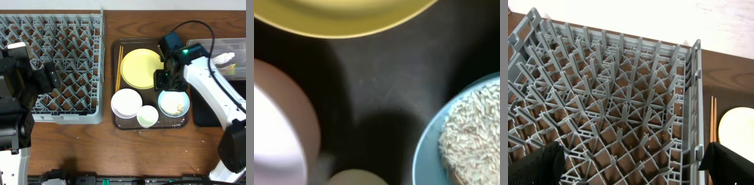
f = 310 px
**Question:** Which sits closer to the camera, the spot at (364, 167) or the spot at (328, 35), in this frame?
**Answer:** the spot at (328, 35)

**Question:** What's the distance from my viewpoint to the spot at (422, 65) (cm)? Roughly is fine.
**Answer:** approximately 19 centimetres

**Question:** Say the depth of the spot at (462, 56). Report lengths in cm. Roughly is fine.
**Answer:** approximately 18 centimetres

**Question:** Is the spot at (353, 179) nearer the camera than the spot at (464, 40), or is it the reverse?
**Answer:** the spot at (464, 40)

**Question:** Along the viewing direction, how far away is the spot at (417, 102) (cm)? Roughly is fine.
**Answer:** approximately 20 centimetres

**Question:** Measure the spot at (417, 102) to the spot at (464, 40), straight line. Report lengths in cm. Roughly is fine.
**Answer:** approximately 5 centimetres

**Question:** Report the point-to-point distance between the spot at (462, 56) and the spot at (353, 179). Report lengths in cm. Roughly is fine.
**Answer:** approximately 11 centimetres

